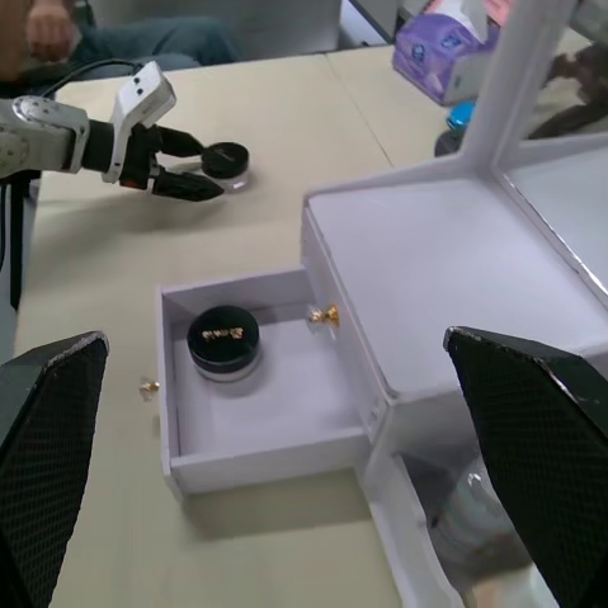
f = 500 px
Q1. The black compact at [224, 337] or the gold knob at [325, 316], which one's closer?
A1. The gold knob.

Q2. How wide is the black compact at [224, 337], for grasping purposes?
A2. 5.0 cm wide.

